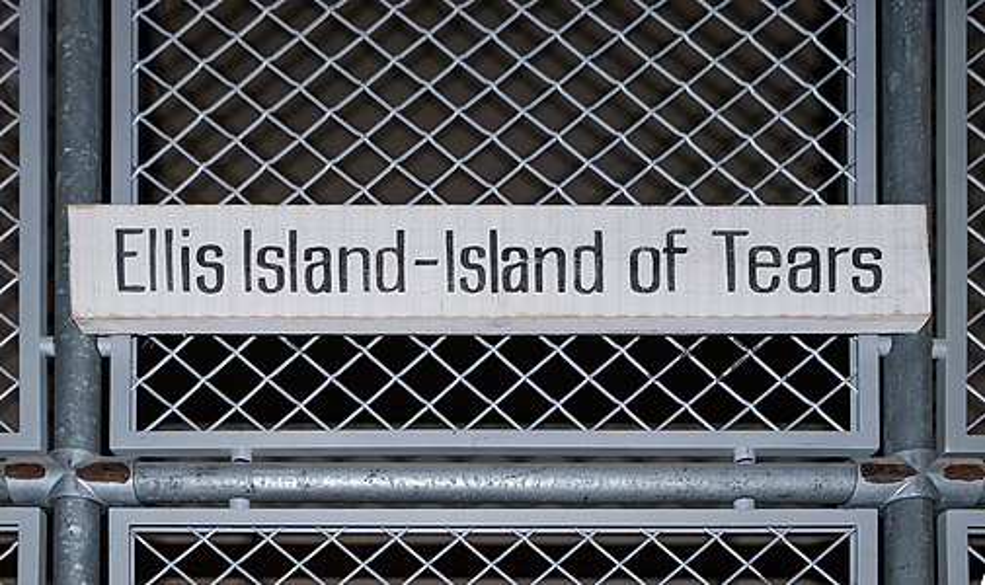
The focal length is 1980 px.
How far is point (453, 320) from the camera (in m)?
2.105
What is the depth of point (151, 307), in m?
2.095
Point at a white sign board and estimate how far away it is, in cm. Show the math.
Position in the image: (502, 266)
Edge pixels: (75, 266), (929, 272)
Apparent span = sqrt((929 - 75)^2 + (272 - 266)^2) = 854 px
True span: about 90.6 cm
Depth = focal length * true span / apparent span = 1980 * 90.6 / 854 = 210.1 cm
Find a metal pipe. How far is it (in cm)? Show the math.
Position in the image: (496, 486)
Edge pixels: (139, 480), (853, 486)
Apparent span = sqrt((853 - 139)^2 + (486 - 480)^2) = 714 px
True span: about 78.3 cm
Depth = focal length * true span / apparent span = 1980 * 78.3 / 714 = 217.1 cm
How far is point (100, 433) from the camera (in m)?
2.197
